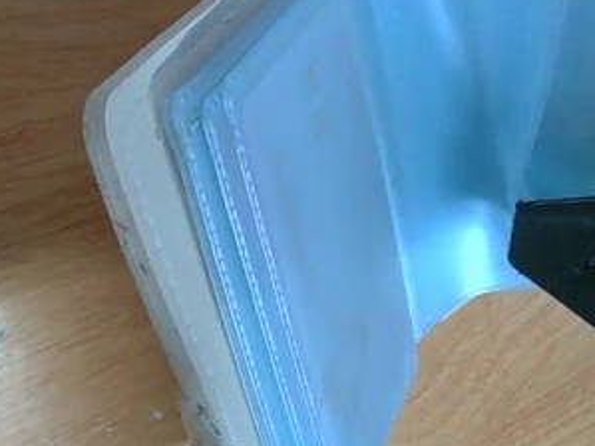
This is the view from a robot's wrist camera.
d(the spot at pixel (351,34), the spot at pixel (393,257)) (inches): 2.0
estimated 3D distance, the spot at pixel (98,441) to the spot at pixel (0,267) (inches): 1.7
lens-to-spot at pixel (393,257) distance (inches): 6.9
